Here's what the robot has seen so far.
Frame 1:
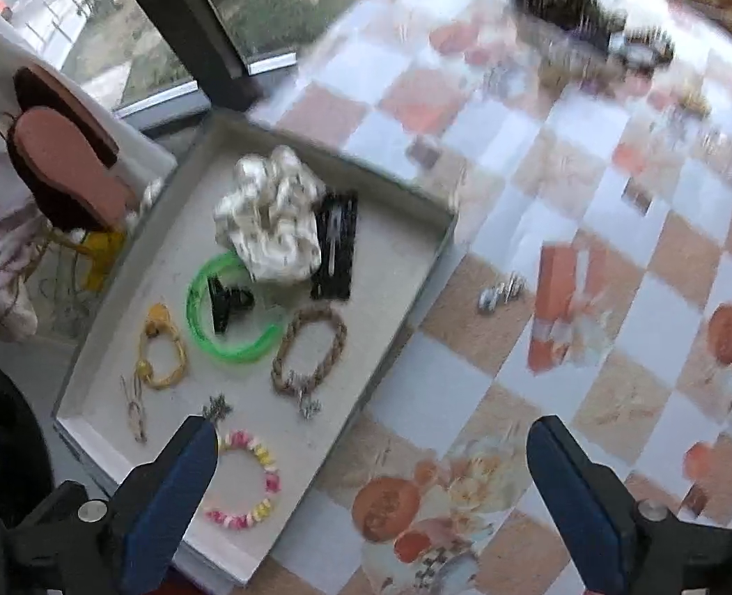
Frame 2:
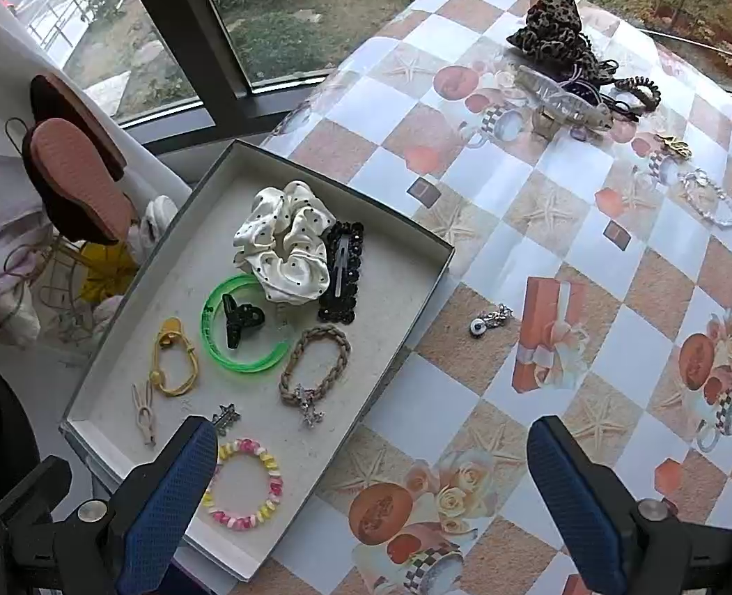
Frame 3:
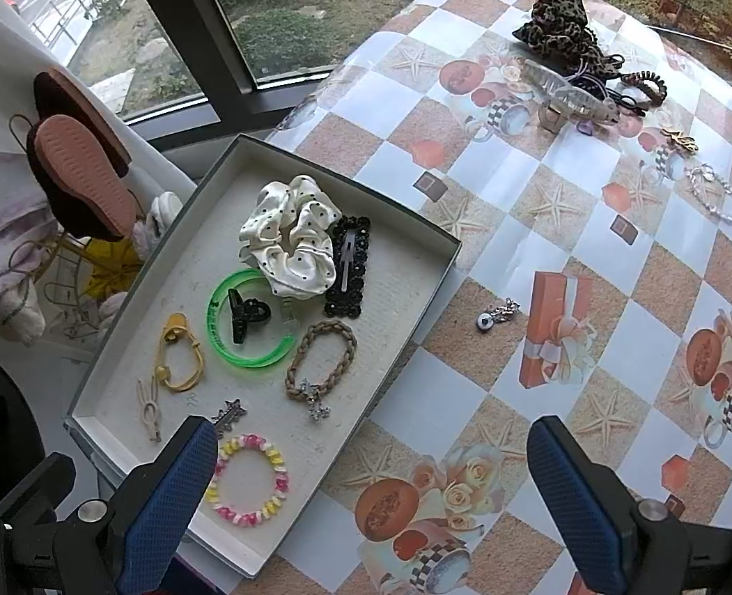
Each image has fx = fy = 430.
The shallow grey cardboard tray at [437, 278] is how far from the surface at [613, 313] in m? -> Somewhere around 0.153 m.
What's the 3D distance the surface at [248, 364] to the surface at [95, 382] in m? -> Roughly 0.151 m in a straight line.
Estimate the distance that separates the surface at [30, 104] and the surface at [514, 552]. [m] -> approx 0.833 m
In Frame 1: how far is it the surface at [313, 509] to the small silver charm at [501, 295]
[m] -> That's roughly 0.201 m.
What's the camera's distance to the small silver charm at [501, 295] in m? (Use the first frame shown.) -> Looks like 0.290 m.
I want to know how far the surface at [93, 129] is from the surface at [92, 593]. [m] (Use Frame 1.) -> Straight line: 0.683 m.
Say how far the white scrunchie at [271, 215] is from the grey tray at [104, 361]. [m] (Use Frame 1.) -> About 0.197 m.
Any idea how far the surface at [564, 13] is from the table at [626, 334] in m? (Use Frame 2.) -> About 0.341 m apart.
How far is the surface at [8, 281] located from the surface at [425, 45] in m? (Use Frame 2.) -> The distance is about 0.621 m.
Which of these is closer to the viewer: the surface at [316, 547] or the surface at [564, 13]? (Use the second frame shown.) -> The surface at [316, 547].
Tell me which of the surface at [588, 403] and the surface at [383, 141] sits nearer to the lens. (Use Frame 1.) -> That's the surface at [588, 403].
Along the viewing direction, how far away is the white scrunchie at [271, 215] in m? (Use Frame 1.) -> It's 0.283 m away.
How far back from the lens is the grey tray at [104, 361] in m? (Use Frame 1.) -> The depth is 0.315 m.
